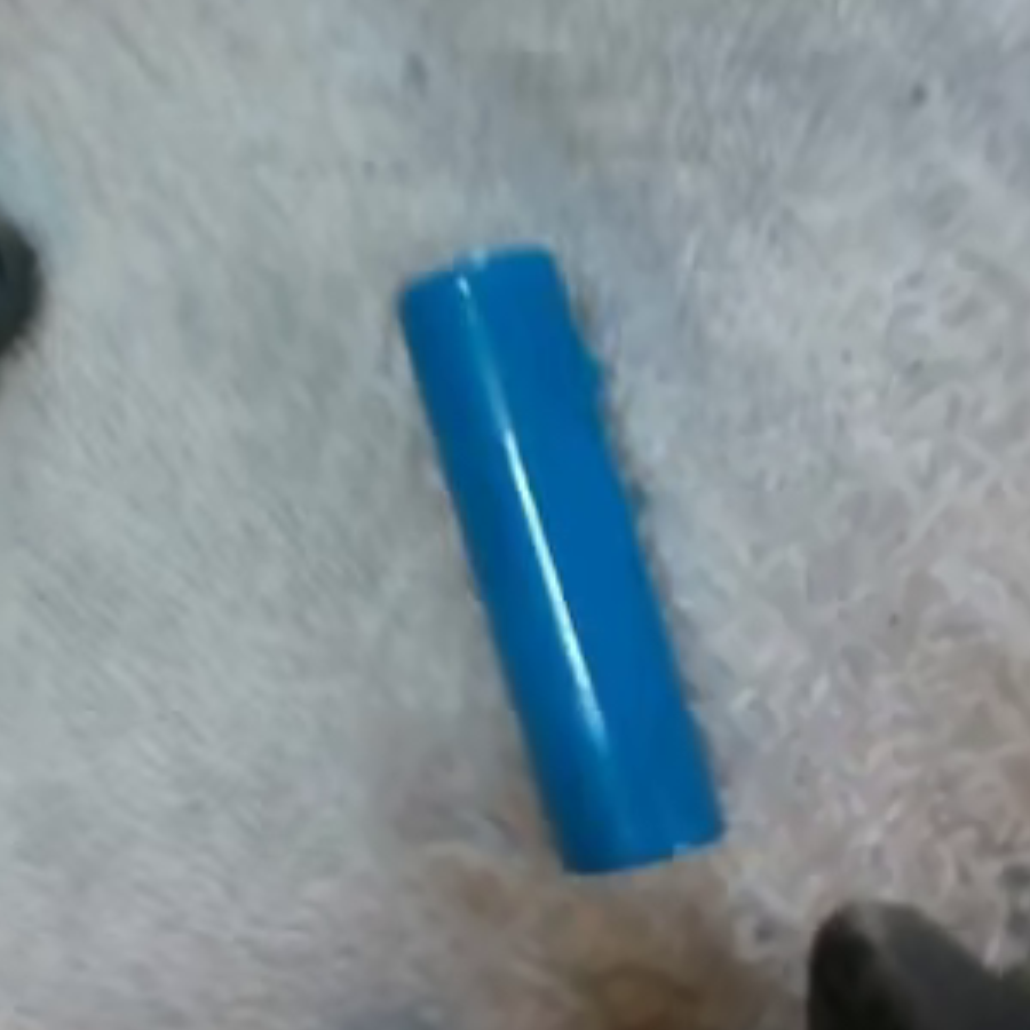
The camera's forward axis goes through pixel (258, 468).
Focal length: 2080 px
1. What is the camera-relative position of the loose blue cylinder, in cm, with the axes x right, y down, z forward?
(3.1, 0.9, 21.4)
